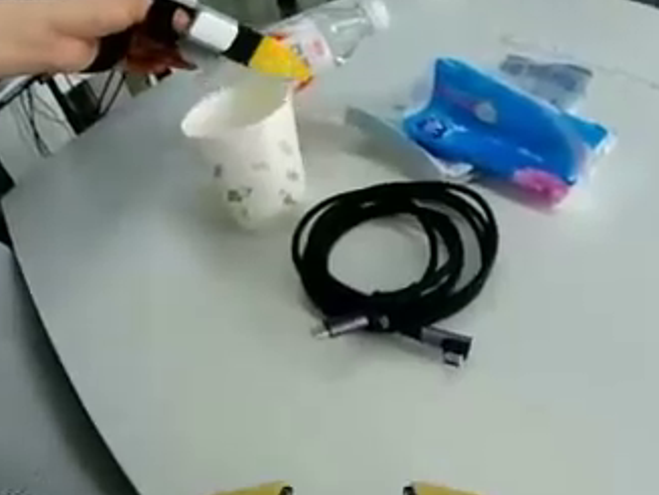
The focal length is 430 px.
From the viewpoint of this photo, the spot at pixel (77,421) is 0.21 m away.
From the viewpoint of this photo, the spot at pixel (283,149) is 0.24 m away.
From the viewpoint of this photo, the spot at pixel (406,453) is 0.16 m away.
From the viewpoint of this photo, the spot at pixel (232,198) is 0.25 m away.
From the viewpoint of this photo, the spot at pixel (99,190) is 0.39 m away.
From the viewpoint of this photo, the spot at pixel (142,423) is 0.19 m away.
